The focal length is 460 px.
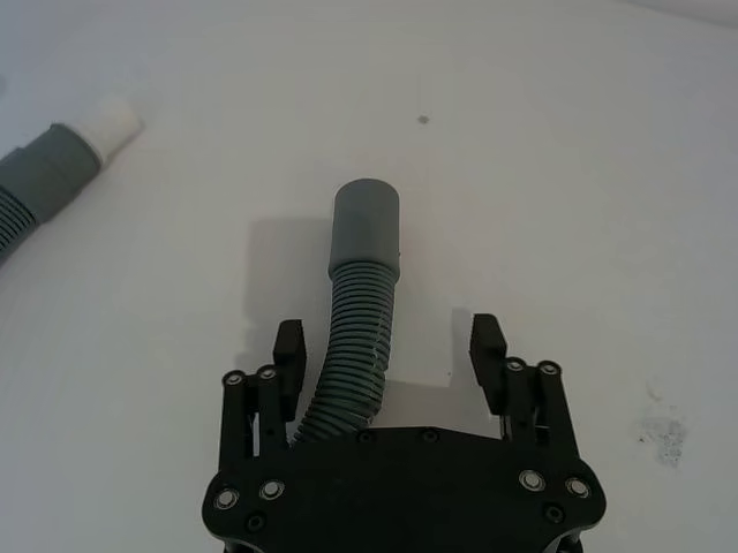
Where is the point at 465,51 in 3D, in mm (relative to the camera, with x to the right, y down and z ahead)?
(53, -127, 254)

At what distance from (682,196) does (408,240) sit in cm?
12.6

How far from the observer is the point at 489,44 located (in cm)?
25.6

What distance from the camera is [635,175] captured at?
0.685 ft

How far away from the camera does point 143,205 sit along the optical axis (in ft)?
0.68

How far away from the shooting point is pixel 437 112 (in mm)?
236

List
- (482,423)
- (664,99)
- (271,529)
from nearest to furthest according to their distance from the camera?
(271,529) → (482,423) → (664,99)

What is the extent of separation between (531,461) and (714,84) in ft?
0.81

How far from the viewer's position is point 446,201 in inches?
8.05

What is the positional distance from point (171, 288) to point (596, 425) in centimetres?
17.3

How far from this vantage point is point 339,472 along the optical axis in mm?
106

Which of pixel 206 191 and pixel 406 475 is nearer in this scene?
pixel 406 475

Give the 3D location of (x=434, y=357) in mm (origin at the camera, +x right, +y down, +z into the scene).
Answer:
(24, 30, 170)

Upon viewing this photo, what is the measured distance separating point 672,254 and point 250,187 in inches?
7.43

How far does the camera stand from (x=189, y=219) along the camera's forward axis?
206 millimetres

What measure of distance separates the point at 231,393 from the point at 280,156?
0.13m

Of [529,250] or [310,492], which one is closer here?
[310,492]

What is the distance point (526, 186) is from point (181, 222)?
158mm

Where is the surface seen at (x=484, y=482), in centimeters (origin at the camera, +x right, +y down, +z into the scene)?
(2.6, 4.7, 10.3)

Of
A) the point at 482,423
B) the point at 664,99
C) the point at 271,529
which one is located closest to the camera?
the point at 271,529

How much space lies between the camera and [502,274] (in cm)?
18.3

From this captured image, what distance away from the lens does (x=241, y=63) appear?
25.0cm
